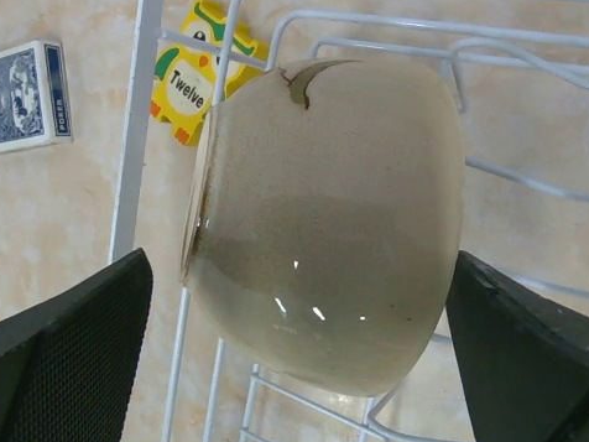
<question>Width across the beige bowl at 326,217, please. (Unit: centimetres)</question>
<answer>7.1 cm</answer>
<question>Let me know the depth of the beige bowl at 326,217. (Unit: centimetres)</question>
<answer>13.4 cm</answer>
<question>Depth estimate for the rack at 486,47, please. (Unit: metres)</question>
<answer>0.235 m</answer>
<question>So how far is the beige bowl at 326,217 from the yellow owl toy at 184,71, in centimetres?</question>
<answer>18.0 cm</answer>
